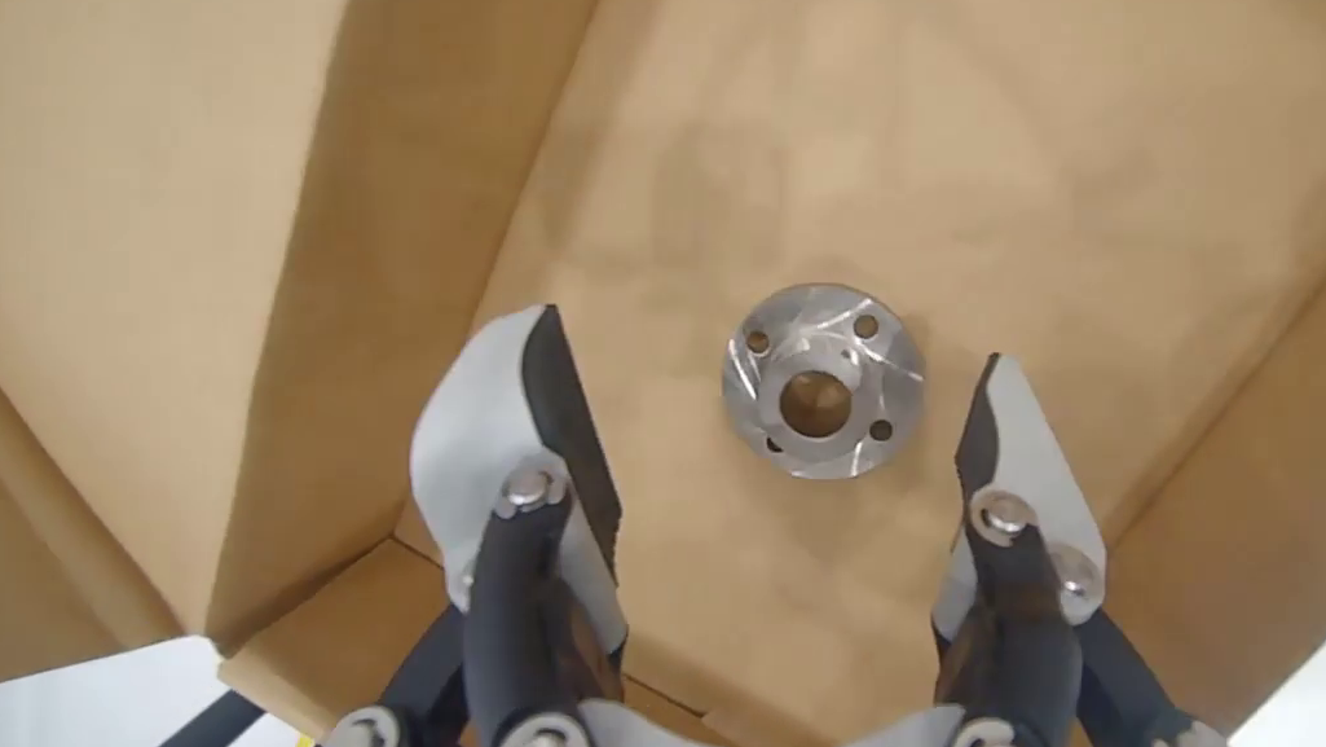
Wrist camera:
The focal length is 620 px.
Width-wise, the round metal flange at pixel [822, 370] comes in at 5.6 cm.
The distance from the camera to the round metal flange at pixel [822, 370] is 17.5 cm.
